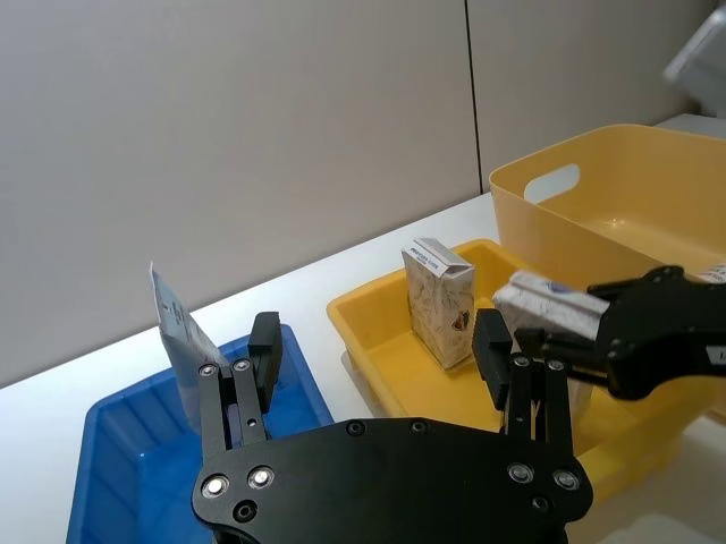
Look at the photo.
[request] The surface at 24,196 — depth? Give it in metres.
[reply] Somewhere near 0.42 metres.
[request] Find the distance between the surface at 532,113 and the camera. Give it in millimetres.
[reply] About 680 millimetres from the camera.
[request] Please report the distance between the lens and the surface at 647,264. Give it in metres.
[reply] Approximately 0.30 metres.
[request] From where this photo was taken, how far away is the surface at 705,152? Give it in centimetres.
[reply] Roughly 41 centimetres from the viewpoint.
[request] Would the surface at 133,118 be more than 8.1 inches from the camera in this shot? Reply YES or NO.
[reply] YES.
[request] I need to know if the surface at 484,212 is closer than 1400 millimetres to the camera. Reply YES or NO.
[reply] YES.
